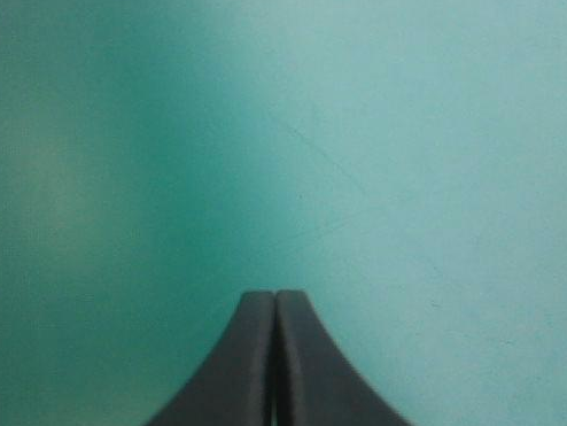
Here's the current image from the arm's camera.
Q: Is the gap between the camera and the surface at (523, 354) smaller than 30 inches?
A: yes
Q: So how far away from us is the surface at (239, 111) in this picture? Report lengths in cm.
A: 41.1 centimeters
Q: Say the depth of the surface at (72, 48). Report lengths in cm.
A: 44.4 centimeters
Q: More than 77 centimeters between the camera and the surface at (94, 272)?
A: no
